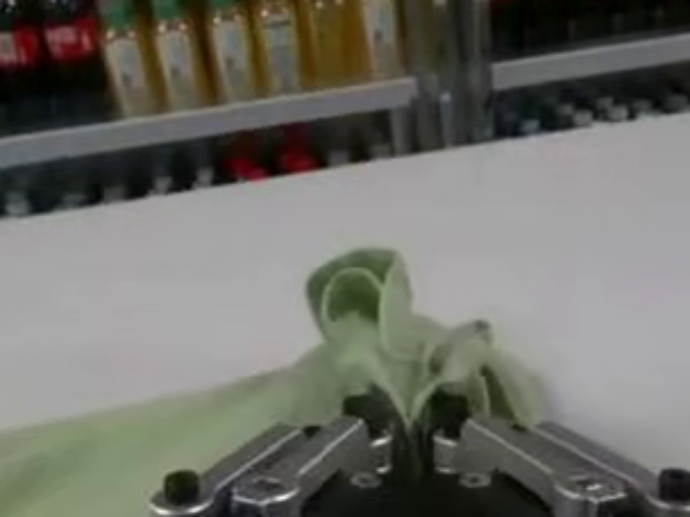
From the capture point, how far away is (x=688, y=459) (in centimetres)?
27.3

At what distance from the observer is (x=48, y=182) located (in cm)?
127.3

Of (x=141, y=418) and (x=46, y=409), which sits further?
(x=46, y=409)

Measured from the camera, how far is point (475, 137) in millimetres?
1038

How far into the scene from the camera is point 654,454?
0.909ft

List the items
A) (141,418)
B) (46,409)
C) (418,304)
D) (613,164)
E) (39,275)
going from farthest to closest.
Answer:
(613,164) → (39,275) → (418,304) → (46,409) → (141,418)

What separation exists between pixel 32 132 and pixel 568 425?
0.941 meters

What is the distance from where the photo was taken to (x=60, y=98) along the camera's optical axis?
1.048m

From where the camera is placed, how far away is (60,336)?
1.313ft

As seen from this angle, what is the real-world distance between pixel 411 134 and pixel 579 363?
0.991 meters

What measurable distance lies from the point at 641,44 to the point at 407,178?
755mm

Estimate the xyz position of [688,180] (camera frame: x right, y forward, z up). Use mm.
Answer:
(228, 488, 52)

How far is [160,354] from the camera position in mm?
374

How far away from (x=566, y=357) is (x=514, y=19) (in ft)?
2.900

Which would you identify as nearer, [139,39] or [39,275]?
[39,275]

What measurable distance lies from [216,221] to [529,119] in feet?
3.090

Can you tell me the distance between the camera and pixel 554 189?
0.497 metres

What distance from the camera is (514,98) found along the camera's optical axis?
4.477ft

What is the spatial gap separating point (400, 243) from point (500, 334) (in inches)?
4.32

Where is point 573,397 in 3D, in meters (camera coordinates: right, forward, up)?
(0.095, 0.311, -0.057)

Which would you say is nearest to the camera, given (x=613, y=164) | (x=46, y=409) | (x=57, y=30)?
(x=46, y=409)

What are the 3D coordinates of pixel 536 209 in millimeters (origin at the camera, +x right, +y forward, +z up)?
(122, 472, 31)

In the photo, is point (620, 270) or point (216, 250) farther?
point (216, 250)
